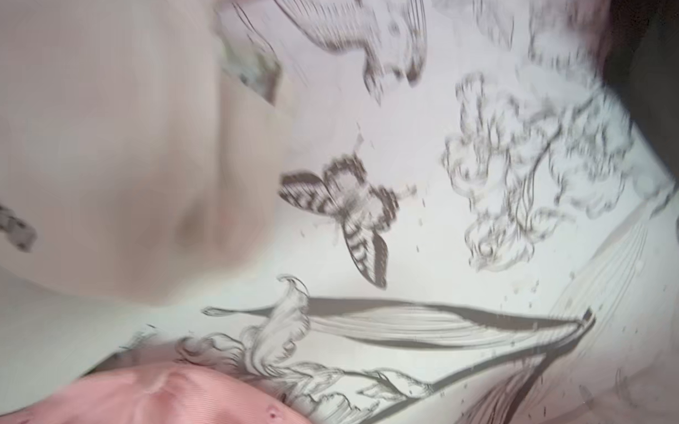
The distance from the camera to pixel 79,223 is 15.7 cm.
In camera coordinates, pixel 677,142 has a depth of 26.2 cm.
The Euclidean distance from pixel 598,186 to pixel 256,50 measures 25.6 cm.
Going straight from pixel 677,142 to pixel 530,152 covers 10.0 cm.
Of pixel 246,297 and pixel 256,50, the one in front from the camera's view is pixel 246,297.
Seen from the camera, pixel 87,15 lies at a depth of 15.1 cm.
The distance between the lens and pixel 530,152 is 27.0 cm.
